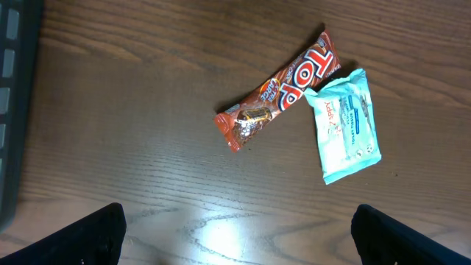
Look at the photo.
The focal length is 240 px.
How far forward is the pale mint packet at (341, 103), measured from the fingertips along where the gripper points? (in mm) Just the number.
195
Which way should I jog the tool to line it up with the pale mint packet at (341, 103), left or right?
right
